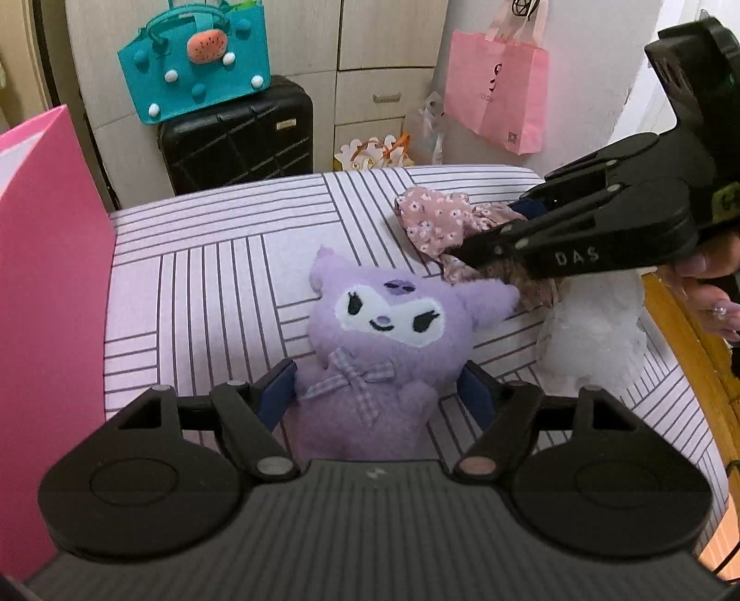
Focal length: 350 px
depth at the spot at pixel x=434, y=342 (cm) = 13.8
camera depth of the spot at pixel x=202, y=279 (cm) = 19.0
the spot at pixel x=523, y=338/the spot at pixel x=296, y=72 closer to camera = spot at pixel x=523, y=338
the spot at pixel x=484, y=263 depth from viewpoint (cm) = 18.4
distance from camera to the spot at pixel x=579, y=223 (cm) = 12.6
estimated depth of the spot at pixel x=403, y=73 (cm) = 93.3
